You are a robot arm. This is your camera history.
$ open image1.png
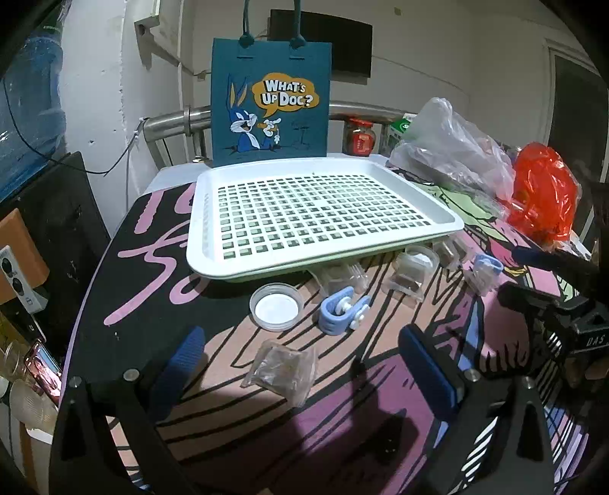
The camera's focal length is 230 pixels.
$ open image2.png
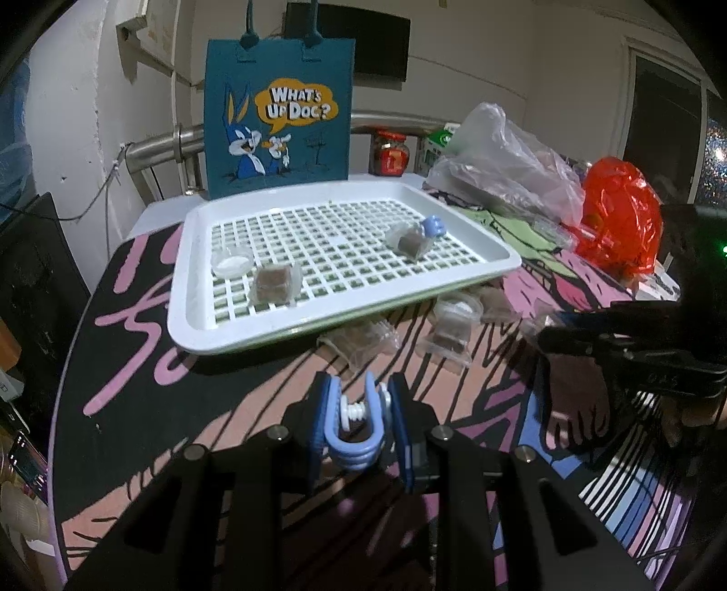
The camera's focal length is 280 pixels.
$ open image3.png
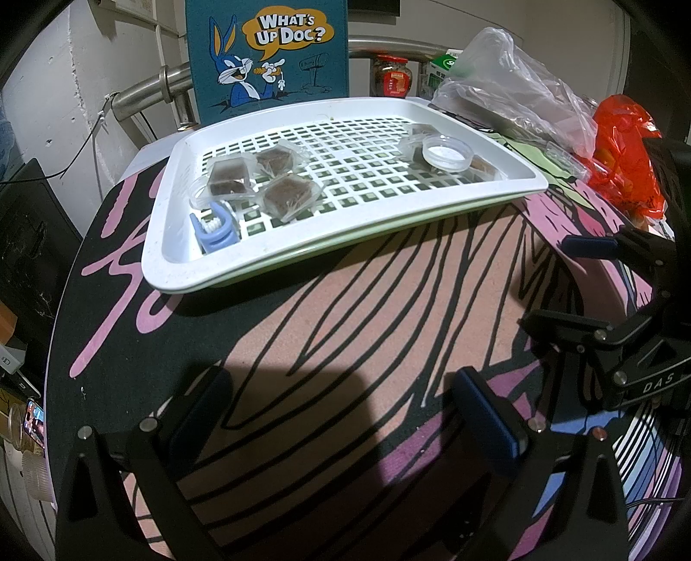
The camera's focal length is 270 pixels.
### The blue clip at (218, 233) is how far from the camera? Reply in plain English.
Seen from the camera, the blue clip at (218, 233) lies at a depth of 5.0 inches.

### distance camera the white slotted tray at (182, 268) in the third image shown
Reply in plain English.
The white slotted tray at (182, 268) in the third image shown lies at roughly 4.2 inches from the camera.

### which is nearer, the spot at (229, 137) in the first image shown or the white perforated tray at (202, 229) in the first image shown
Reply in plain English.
The spot at (229, 137) in the first image shown and the white perforated tray at (202, 229) in the first image shown differ in depth, and the closer of them is the white perforated tray at (202, 229) in the first image shown.

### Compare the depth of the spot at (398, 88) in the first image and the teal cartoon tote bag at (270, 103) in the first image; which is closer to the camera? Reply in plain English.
Of the spot at (398, 88) in the first image and the teal cartoon tote bag at (270, 103) in the first image, the lower depth value goes to the teal cartoon tote bag at (270, 103) in the first image.

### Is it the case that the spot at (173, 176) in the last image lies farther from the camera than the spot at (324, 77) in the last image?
No

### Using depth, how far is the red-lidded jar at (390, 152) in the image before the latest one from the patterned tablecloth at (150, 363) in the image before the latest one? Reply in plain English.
The red-lidded jar at (390, 152) in the image before the latest one and the patterned tablecloth at (150, 363) in the image before the latest one are 22.5 inches apart.

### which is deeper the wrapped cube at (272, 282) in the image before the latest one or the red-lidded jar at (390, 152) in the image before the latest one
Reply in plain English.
Comparing the red-lidded jar at (390, 152) in the image before the latest one and the wrapped cube at (272, 282) in the image before the latest one, the more distant object is the red-lidded jar.

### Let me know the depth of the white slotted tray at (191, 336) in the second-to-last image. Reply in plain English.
The white slotted tray at (191, 336) in the second-to-last image has a depth from the camera of 5.7 inches.

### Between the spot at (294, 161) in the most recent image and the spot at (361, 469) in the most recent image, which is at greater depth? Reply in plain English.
Of the spot at (294, 161) in the most recent image and the spot at (361, 469) in the most recent image, the one farther from the camera is the spot at (294, 161) in the most recent image.

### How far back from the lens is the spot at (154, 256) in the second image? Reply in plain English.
The distance from the camera to the spot at (154, 256) in the second image is 10.6 inches.

